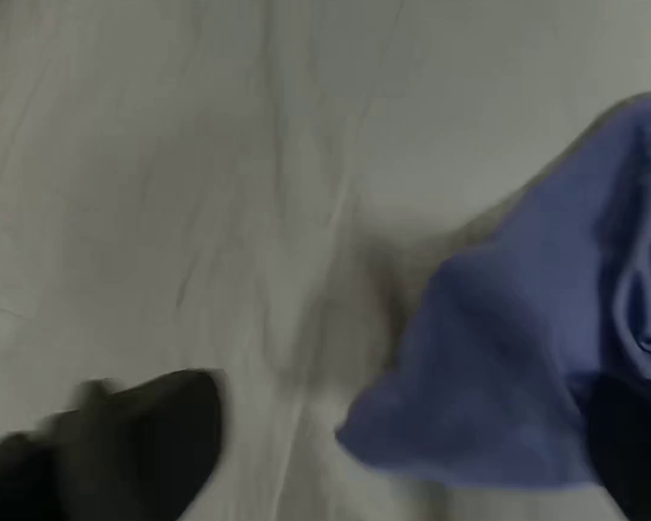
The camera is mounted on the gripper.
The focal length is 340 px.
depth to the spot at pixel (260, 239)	13.0 centimetres
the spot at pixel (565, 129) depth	11.8 centimetres
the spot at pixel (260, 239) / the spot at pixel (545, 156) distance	12.2 centimetres
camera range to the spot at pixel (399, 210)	12.3 centimetres
